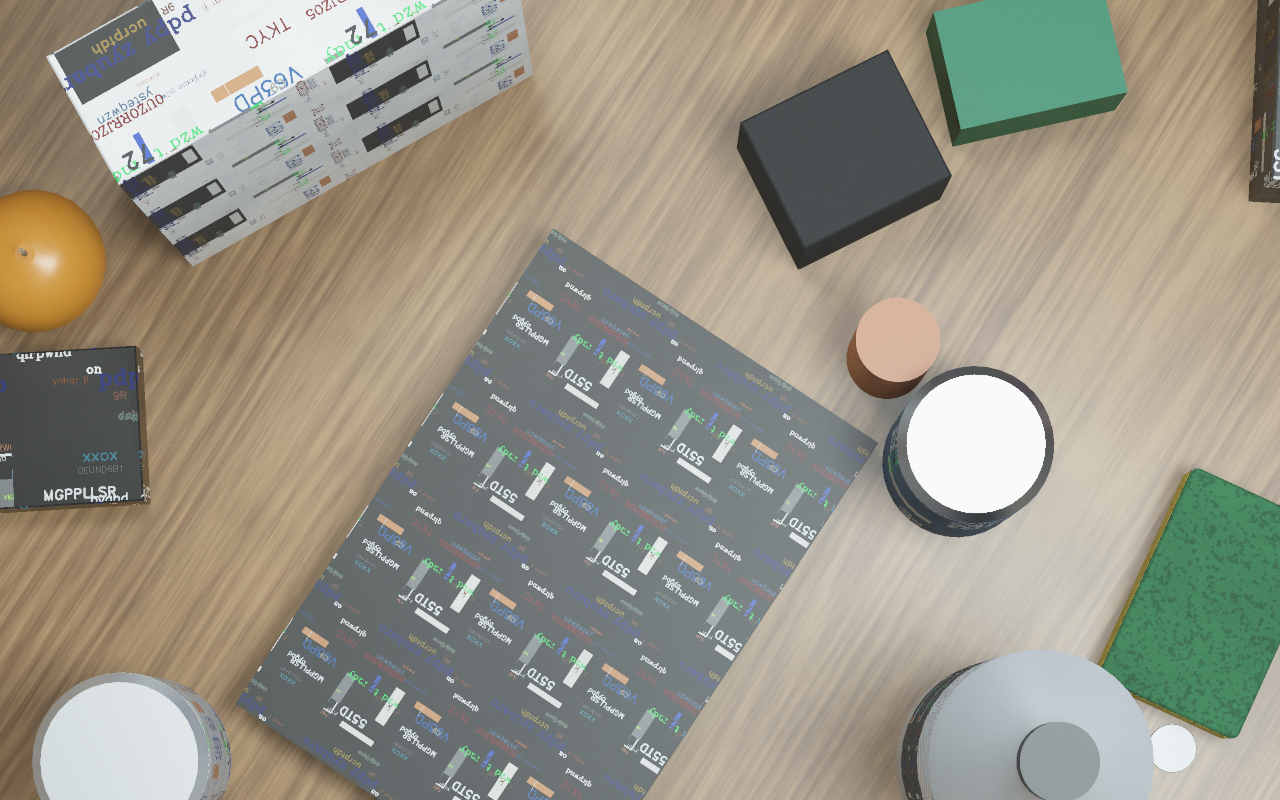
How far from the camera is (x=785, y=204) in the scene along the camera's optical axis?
1915 mm

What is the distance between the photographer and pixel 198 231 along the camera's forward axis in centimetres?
191.5

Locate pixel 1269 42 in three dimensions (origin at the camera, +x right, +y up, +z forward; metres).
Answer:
(0.275, 0.156, 1.955)

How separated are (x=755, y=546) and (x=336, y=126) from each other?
0.882 ft

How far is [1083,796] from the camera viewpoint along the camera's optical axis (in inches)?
66.71

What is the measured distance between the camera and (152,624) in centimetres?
198.3

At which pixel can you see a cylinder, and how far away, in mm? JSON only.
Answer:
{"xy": [893, 348], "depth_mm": 1903}

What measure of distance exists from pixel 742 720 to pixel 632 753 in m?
0.060

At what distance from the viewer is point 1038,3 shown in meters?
1.950

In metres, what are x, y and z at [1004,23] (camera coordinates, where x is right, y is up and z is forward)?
(0.159, 0.164, 1.949)

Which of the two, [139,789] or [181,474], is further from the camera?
[181,474]

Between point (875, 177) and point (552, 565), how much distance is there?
0.724 feet

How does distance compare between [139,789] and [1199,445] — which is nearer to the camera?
[139,789]

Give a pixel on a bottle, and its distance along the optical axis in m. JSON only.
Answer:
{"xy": [1026, 734], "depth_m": 1.685}

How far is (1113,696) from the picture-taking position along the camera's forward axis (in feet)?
5.692

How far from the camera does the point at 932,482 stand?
186.5 cm

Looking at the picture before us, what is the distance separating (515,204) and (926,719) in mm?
330

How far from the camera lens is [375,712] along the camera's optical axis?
1.947 metres
